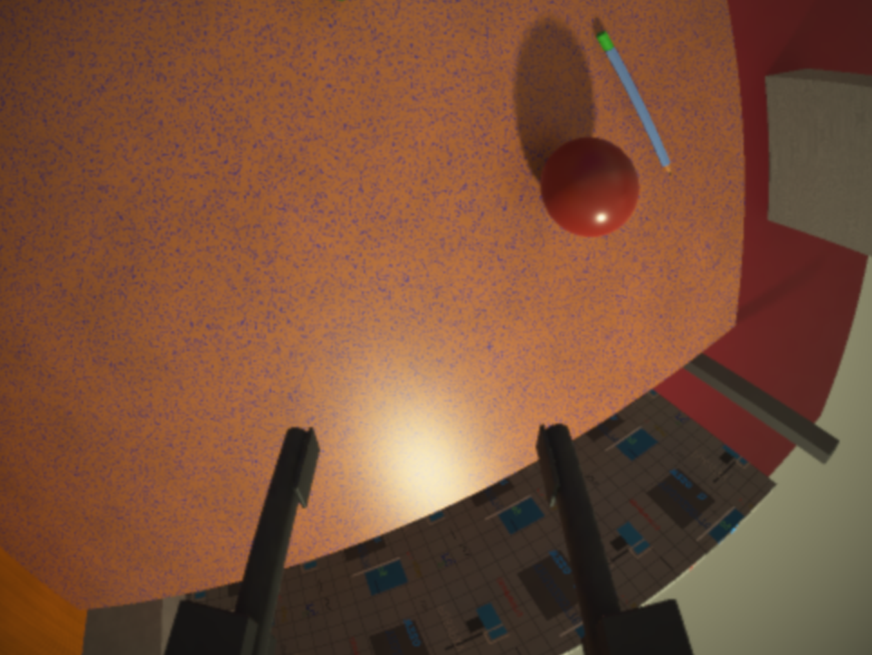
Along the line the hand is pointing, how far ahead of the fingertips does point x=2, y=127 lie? 0.084 m or so.
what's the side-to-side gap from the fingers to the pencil Close to 0.158 m to the right.
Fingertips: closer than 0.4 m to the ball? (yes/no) yes
